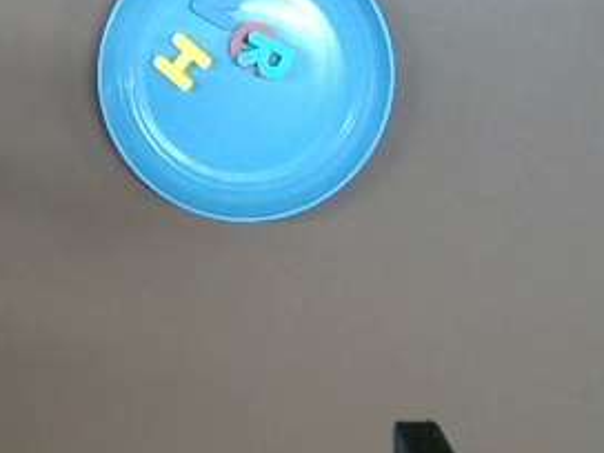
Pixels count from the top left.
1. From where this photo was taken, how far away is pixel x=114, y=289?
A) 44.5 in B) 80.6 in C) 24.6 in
C
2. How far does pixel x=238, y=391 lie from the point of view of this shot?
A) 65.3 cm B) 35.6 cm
A
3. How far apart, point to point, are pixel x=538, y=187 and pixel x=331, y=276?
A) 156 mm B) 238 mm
A
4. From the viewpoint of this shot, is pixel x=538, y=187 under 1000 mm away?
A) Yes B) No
A
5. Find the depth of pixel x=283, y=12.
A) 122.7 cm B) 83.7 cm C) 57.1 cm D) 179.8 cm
C
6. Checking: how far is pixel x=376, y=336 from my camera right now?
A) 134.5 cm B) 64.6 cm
B
